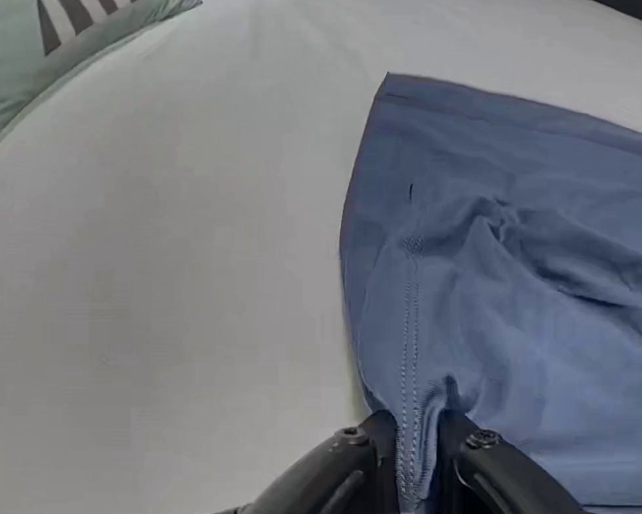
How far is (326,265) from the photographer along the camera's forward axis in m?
0.189

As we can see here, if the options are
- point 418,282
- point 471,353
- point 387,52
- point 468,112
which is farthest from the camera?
point 387,52

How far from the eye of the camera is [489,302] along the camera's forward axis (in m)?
0.162

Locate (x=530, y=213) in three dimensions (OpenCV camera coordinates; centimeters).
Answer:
(11.9, -2.6, 19.0)

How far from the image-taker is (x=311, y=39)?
379mm

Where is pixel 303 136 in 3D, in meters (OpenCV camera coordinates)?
(-0.015, -0.084, 0.256)

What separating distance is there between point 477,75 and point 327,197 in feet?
0.726

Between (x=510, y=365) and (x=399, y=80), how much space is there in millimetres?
259

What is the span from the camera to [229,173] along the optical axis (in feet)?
0.779

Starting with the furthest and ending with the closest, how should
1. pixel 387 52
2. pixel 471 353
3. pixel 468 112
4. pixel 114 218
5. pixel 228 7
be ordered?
pixel 228 7 → pixel 387 52 → pixel 468 112 → pixel 114 218 → pixel 471 353

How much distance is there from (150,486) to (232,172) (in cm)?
18.1

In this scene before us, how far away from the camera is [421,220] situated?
19.6 centimetres

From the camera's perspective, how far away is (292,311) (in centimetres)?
17.6

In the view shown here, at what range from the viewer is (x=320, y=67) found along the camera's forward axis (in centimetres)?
32.8

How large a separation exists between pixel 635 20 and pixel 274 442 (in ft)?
4.316

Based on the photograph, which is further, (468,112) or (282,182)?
(468,112)

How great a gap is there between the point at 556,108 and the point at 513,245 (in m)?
0.187

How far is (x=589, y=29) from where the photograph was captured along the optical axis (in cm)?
49.0

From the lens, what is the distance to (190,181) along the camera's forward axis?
23.6 centimetres

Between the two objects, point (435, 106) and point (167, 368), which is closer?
point (167, 368)

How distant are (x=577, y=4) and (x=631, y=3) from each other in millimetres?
1988

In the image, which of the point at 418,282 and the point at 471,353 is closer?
the point at 471,353

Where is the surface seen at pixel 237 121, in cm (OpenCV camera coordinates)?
(-6.8, -10.2, 27.5)
